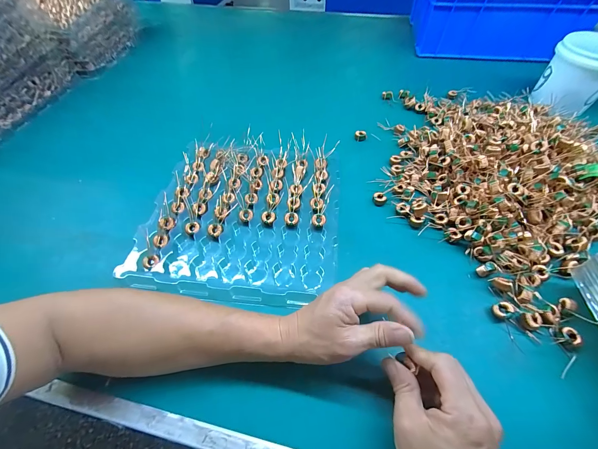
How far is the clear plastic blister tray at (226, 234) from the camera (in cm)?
41.7
